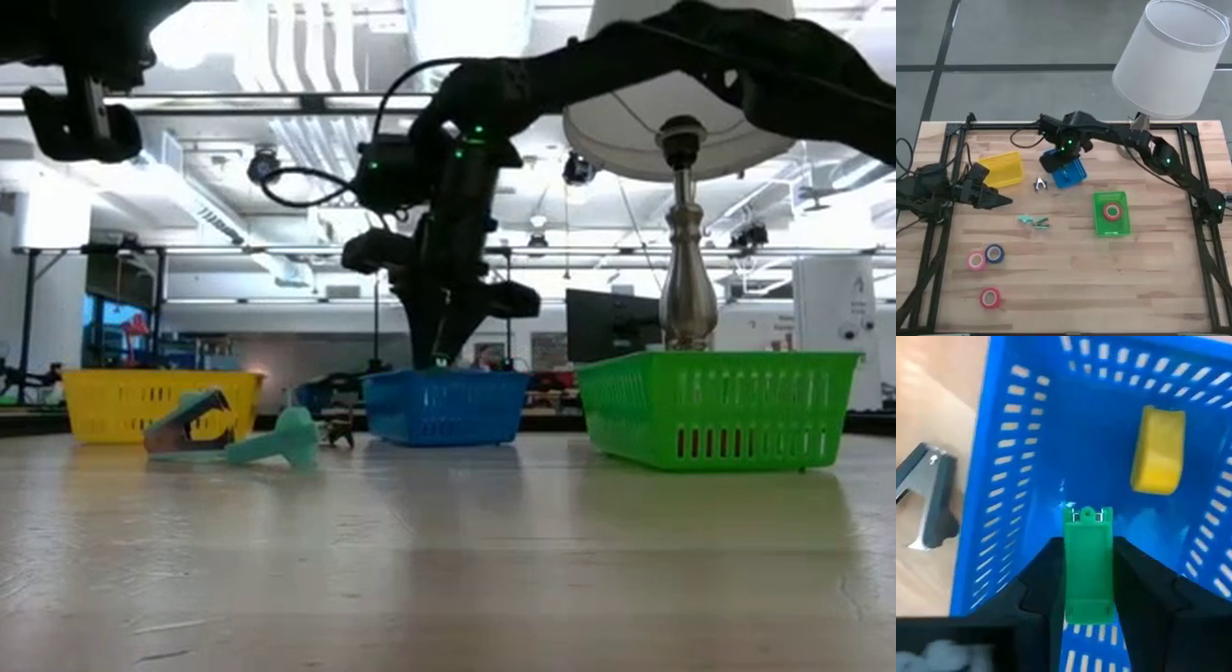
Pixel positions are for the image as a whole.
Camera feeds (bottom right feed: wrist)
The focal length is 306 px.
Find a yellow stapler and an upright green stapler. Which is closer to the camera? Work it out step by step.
Yellow stapler: at (1157, 450), depth ≈ 12.8 cm
Upright green stapler: at (1088, 560), depth ≈ 9.6 cm
Depths: 9.6 < 12.8
Answer: upright green stapler
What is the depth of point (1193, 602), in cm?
6.2
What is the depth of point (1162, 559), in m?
0.167
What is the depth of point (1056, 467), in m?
0.161
